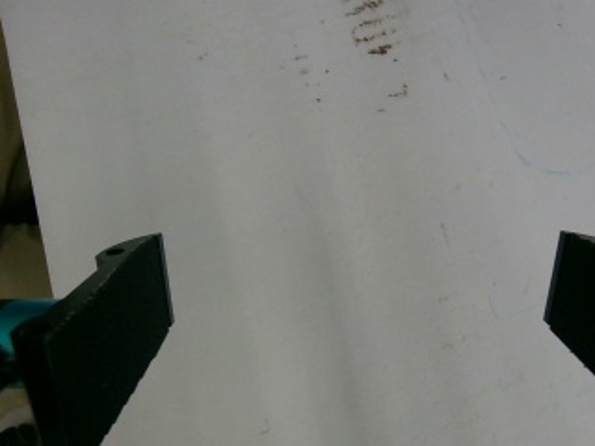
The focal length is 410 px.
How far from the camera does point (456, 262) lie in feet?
0.798

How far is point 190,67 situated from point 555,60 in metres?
0.248

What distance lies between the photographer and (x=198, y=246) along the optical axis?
9.76 inches

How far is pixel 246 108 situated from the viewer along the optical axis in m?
0.265

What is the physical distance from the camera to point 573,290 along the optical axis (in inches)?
3.38

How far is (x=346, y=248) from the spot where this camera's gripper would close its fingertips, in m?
0.135

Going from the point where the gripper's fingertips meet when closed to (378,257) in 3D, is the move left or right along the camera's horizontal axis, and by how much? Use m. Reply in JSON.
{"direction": "right", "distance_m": 0.036}

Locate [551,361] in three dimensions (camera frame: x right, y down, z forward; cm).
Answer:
(14.9, 8.2, 23.1)

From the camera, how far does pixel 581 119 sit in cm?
26.0

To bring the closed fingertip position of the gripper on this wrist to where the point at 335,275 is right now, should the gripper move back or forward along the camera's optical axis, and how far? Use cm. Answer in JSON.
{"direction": "forward", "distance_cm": 13.1}

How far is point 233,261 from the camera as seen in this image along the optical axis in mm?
246

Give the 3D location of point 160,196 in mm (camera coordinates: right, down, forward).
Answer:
(-85, -17, 254)

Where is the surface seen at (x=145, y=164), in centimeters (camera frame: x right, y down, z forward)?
(-9.5, -3.7, 25.8)

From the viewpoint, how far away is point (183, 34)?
10.86 inches

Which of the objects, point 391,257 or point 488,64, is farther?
point 488,64

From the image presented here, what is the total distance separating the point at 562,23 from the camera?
275 millimetres

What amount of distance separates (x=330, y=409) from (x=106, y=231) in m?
0.170

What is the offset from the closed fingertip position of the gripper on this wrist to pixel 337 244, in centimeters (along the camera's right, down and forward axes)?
(1.1, 0.7, 13.5)

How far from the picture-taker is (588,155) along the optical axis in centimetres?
25.5

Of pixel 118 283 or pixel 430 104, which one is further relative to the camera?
pixel 430 104

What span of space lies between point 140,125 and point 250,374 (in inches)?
6.68

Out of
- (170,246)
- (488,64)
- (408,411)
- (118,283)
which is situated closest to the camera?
(118,283)

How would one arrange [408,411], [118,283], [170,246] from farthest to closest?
1. [170,246]
2. [408,411]
3. [118,283]

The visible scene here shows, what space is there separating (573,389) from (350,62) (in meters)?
0.244

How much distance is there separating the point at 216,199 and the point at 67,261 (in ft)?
0.313

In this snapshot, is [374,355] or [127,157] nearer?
[374,355]

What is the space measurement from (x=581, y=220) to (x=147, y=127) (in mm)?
282
